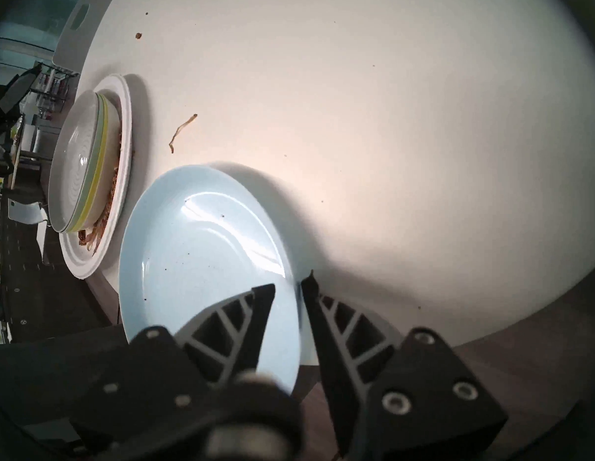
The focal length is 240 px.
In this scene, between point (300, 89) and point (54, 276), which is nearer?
point (300, 89)

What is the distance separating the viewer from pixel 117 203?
0.654 ft

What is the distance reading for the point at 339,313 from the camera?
9.7 centimetres

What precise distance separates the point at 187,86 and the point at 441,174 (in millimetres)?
208

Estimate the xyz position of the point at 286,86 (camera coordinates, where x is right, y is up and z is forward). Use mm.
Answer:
(-6, 89, 141)

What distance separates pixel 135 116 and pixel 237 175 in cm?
17.9

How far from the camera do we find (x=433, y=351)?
2.73 inches

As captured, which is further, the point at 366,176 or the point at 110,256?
the point at 110,256

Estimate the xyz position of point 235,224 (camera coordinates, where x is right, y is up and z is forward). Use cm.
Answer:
(-4.0, 0.4, 15.1)

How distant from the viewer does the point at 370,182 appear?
11.7 centimetres

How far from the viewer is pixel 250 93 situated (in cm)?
15.4

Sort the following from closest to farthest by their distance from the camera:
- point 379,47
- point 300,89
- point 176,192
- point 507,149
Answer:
1. point 507,149
2. point 379,47
3. point 300,89
4. point 176,192

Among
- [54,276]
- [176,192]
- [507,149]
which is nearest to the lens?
[507,149]

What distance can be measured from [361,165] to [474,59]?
0.07 metres

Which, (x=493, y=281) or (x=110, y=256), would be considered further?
(x=110, y=256)

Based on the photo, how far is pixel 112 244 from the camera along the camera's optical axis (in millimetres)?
243

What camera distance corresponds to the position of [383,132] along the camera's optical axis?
0.374 feet

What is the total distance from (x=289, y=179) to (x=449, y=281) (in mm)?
95

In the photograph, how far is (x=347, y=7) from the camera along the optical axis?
0.399ft

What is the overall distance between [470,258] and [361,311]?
0.169 ft

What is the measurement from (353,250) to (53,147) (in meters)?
4.81

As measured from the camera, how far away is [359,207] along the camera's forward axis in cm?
11.9

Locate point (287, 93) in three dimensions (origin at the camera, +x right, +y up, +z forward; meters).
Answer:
(-0.006, 0.084, 0.141)
